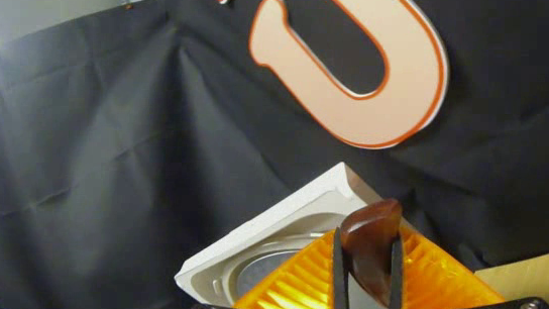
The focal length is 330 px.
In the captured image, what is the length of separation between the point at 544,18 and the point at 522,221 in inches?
11.52

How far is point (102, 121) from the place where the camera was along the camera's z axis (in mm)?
779

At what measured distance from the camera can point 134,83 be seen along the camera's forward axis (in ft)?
2.748

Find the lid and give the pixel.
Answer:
(268,244)

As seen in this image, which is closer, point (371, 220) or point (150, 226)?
point (371, 220)

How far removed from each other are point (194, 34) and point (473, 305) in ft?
2.730

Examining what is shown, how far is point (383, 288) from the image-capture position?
13.1 centimetres

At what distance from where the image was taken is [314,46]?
41.7 centimetres

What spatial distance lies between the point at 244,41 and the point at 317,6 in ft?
0.763

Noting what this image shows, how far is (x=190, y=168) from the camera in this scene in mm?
808

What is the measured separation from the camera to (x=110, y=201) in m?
0.717

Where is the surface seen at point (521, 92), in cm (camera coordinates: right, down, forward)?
(23.6, -5.8, 23.9)

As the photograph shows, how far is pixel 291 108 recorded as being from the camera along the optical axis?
0.569 metres

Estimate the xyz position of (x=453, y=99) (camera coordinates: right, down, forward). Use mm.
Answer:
(192, -62, 302)

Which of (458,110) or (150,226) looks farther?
(150,226)

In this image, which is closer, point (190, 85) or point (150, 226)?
point (150, 226)

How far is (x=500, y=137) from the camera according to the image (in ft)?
0.959

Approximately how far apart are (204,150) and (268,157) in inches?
7.14

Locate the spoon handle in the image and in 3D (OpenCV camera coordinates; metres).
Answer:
(370, 240), at (0.036, 0.041, 0.124)
